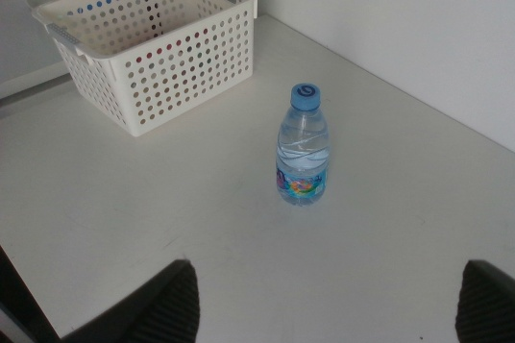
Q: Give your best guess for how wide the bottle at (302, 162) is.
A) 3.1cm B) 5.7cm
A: B) 5.7cm
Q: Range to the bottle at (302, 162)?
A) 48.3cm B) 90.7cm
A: A) 48.3cm
